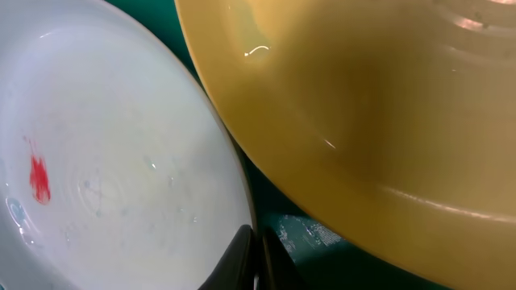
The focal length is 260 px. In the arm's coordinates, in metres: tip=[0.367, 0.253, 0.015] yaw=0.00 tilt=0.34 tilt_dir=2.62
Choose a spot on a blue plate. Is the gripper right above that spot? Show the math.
Blue plate: at (120, 162)
Where the gripper would land: (267, 216)
Error right in the image ≈ -0.076 m
Error up in the image ≈ 0.016 m
Image right, in the arm's axes = (cos(yaw), sin(yaw)) = (cos(0.00), sin(0.00)) = (1.000, 0.000)
Image up, in the arm's axes = (-sin(yaw), cos(yaw)) = (0.000, 1.000)
Move = error right × image right + error up × image up = -0.076 × (1.000, 0.000) + 0.016 × (0.000, 1.000) = (-0.076, 0.016) m
New position = tip + move = (0.367, 0.253) + (-0.076, 0.016) = (0.291, 0.269) m
Distance to move = √((-0.076)² + 0.016²) = 0.078 m
Lined up (within 0.02 m)? 0.078 ≥ 0.02, so no
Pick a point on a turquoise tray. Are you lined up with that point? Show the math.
Turquoise tray: at (307, 234)
Where the gripper would land: (267, 216)
Error right in the image ≈ 0.017 m
Error up in the image ≈ -0.006 m
Image right, in the arm's axes = (cos(yaw), sin(yaw)) = (cos(0.00), sin(0.00)) = (1.000, 0.000)
Image up, in the arm's axes = (-sin(yaw), cos(yaw)) = (0.000, 1.000)
Move = error right × image right + error up × image up = 0.017 × (1.000, 0.000) + (-0.006) × (0.000, 1.000) = (0.017, -0.006) m
New position = tip + move = (0.367, 0.253) + (0.017, -0.006) = (0.384, 0.247) m
Distance to move = √(0.017² + (-0.006)²) = 0.018 m
Lined up (within 0.02 m)? 0.018 < 0.02, so yes
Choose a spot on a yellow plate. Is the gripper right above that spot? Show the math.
Yellow plate: at (362, 121)
Where the gripper would land: (267, 216)
Error right in the image ≈ 0.033 m
Error up in the image ≈ 0.043 m
Image right, in the arm's axes = (cos(yaw), sin(yaw)) = (cos(0.00), sin(0.00)) = (1.000, 0.000)
Image up, in the arm's axes = (-sin(yaw), cos(yaw)) = (0.000, 1.000)
Move = error right × image right + error up × image up = 0.033 × (1.000, 0.000) + 0.043 × (0.000, 1.000) = (0.033, 0.043) m
New position = tip + move = (0.367, 0.253) + (0.033, 0.043) = (0.400, 0.296) m
Distance to move = √(0.033² + 0.043²) = 0.054 m
Lined up (within 0.02 m)? 0.054 ≥ 0.02, so no
